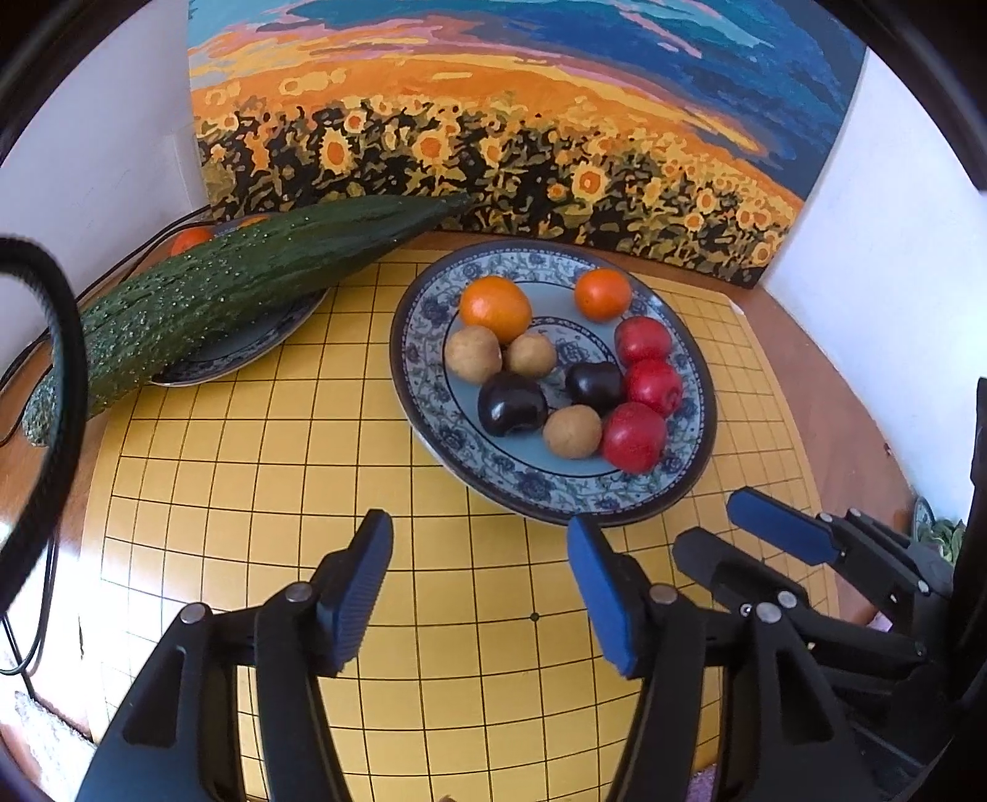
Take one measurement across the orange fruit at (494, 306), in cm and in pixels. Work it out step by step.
Actual size: about 3.5 cm
Endpoints: (465, 290), (529, 325)
Size in the image = sqrt((529 - 465)^2 + (325 - 290)^2) = 73 px
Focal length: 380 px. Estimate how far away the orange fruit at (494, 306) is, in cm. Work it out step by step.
Distance from the camera = focal length * actual size / size in the image = 380 * 3.5 / 73 = 18.2 cm
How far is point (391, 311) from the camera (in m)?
0.200
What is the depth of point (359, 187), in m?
0.211
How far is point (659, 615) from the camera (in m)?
0.067
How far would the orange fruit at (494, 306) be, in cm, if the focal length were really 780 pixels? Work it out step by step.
Distance from the camera = focal length * actual size / size in the image = 780 * 3.5 / 73 = 37.4 cm
